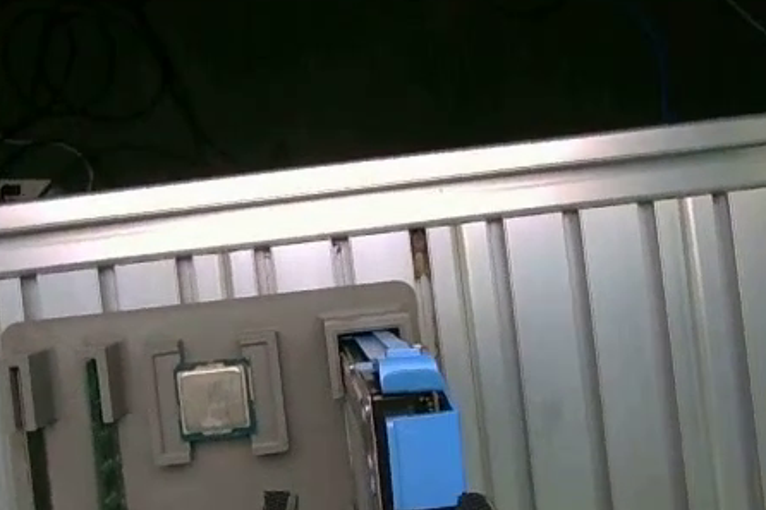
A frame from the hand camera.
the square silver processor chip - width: 34 mm.
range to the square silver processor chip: 324 mm.
